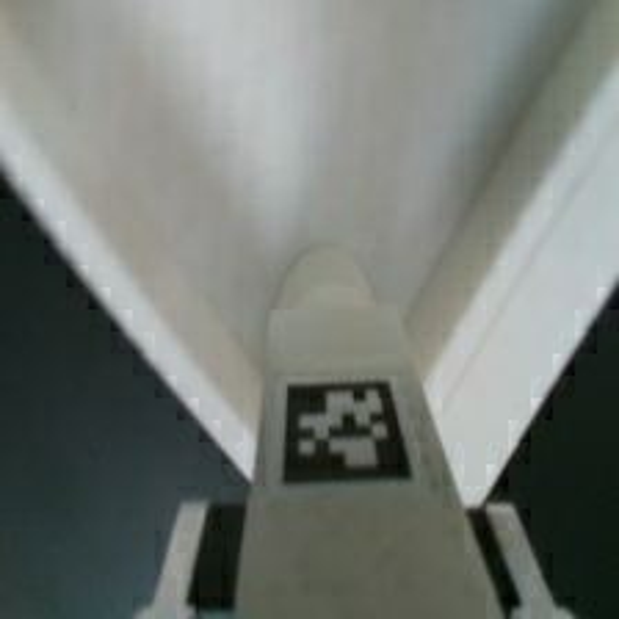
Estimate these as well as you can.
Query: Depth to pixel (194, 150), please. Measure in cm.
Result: About 12.8 cm from the camera.
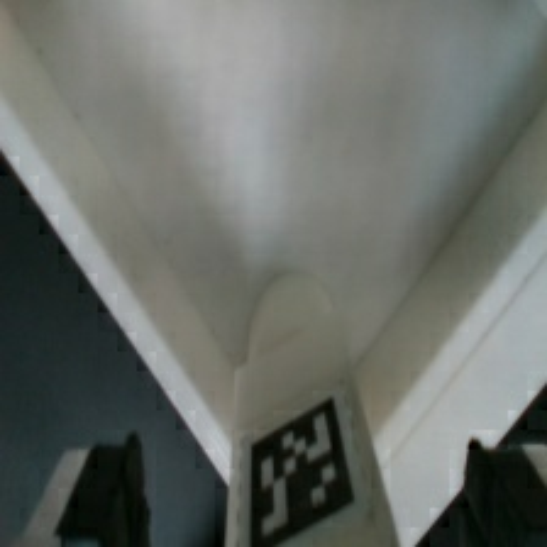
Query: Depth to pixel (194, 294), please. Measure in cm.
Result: About 13.4 cm from the camera.
